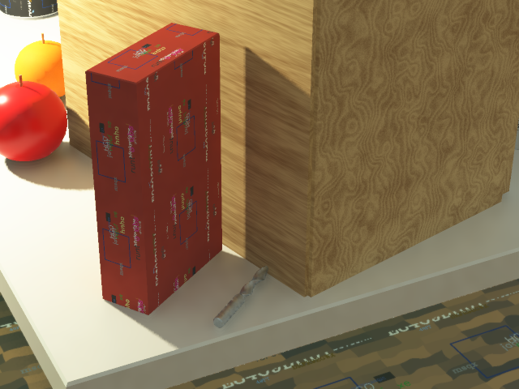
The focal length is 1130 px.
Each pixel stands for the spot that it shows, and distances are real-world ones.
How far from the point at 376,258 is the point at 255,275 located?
9.3 cm

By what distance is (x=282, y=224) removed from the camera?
79.6cm

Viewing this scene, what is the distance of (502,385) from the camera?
2.163 metres

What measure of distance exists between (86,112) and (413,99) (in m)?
0.309

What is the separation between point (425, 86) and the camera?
79.7 cm

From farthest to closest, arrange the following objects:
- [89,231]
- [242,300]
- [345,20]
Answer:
[89,231] → [242,300] → [345,20]

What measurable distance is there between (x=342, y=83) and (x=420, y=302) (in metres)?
0.195

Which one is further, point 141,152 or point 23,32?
point 23,32

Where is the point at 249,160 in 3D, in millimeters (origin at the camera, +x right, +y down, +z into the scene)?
(-7, -25, 802)

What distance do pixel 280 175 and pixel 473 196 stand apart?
19.3 centimetres

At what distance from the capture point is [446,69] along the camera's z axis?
80.6cm

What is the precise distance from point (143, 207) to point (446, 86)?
23.9 centimetres

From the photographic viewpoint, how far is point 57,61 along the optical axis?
3.478ft

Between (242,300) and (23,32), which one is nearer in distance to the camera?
(242,300)

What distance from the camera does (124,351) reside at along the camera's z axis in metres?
0.749

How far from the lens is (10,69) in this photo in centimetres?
115.5

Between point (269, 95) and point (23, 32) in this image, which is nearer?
point (269, 95)

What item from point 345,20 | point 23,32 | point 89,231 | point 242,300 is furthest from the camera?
point 23,32

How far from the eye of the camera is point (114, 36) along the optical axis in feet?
2.919

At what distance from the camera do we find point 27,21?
50.12 inches

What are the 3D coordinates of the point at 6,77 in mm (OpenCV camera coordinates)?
(-256, -118, 1137)

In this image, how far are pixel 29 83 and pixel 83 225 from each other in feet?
0.508

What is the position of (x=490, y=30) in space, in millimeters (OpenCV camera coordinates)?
(168, -120, 823)
